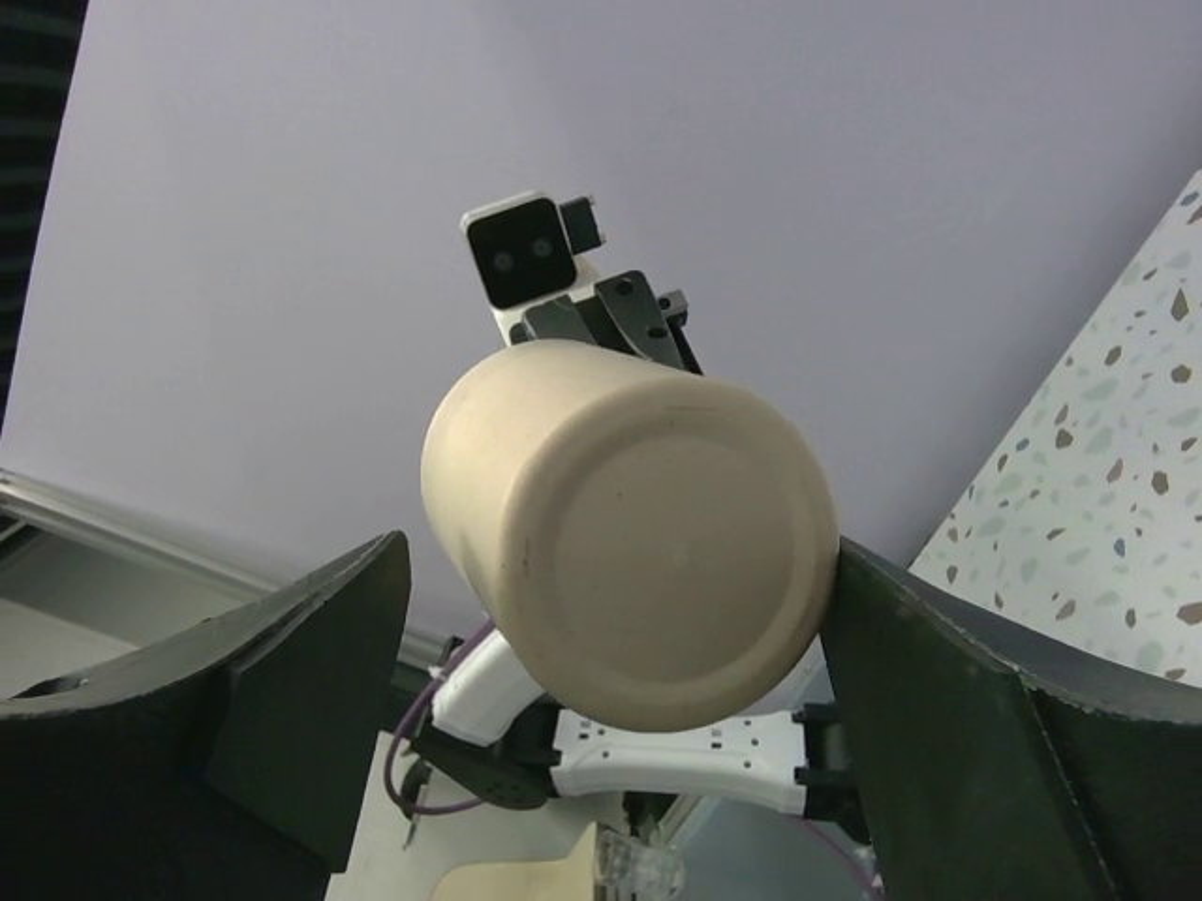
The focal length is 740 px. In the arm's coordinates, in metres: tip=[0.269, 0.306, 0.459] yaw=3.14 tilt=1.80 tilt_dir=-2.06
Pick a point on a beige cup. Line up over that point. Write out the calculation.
Beige cup: at (631, 511)
Going straight down, the gripper lands: right of the image
Error right in the image ≈ 0.020 m, ignoring height (the point only appears left of the landing spot because of the viewpoint)
Error up in the image ≈ -0.028 m
Image right, in the arm's axes = (cos(yaw), sin(yaw)) = (cos(3.14), sin(3.14)) = (-1.000, 0.002)
Image up, in the arm's axes = (-sin(yaw), cos(yaw)) = (-0.002, -1.000)
Move = error right × image right + error up × image up = 0.020 × (-1.000, 0.002) + (-0.028) × (-0.002, -1.000) = (-0.020, 0.028) m
Goal = tip + move = (0.269, 0.306) + (-0.020, 0.028) = (0.249, 0.334) m
Length of the move = √((-0.020)² + 0.028²) = 0.034 m
Lined up before the move (within 0.02 m)? 0.034 ≥ 0.02, so no
